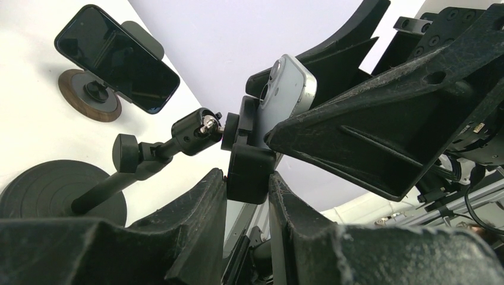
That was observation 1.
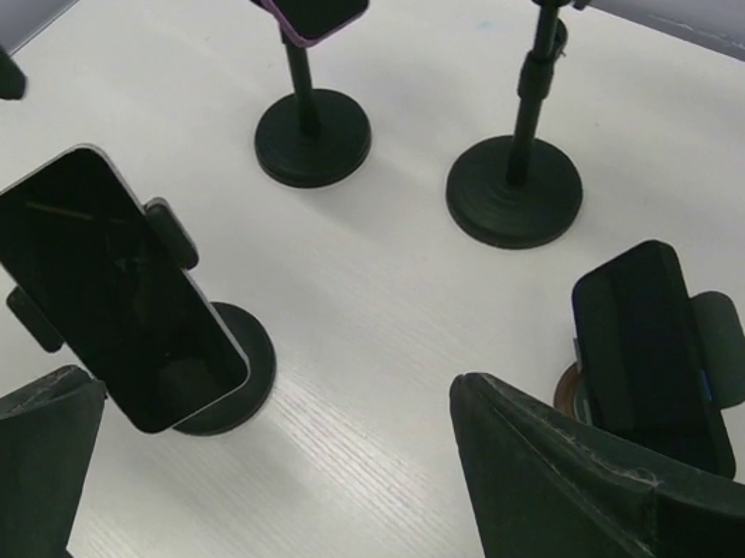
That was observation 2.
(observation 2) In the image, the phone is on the left.
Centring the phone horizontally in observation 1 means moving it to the right.
